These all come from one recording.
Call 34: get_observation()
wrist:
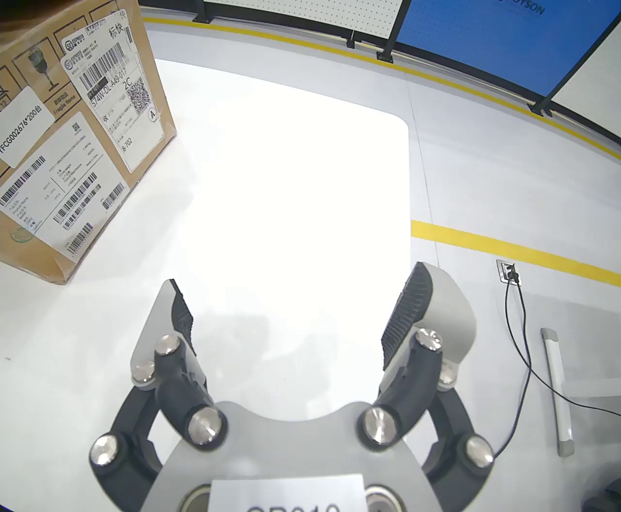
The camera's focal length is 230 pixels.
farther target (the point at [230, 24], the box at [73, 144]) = point at [230, 24]
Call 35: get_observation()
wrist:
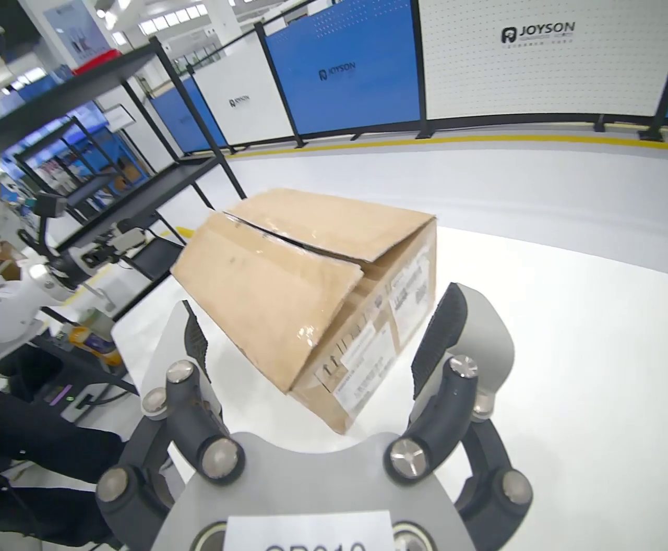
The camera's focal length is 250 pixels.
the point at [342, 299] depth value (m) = 0.20
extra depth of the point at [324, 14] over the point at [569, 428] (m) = 1.73
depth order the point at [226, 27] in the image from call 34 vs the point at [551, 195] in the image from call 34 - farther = point at [226, 27] in the image from call 34
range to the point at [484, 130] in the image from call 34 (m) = 1.63
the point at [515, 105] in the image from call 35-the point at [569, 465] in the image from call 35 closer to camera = point at [569, 465] in the image from call 35
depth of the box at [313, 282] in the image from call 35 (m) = 0.23
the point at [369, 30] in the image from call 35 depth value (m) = 1.88
